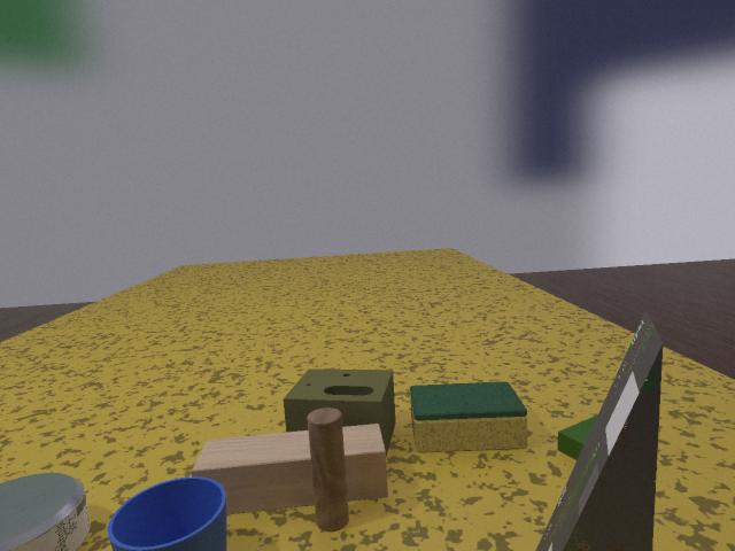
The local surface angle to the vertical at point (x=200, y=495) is 5 degrees.
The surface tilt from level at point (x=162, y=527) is 85 degrees.
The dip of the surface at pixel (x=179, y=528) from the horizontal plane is 85 degrees.
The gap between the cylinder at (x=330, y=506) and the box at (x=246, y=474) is 7 mm.
